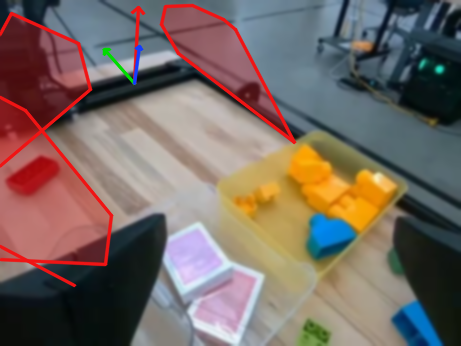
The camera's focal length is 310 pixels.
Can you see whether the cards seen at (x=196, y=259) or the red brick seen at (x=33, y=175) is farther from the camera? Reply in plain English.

The red brick, I'd say.

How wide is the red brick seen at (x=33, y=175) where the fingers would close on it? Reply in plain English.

Around 41 mm, I'd say.

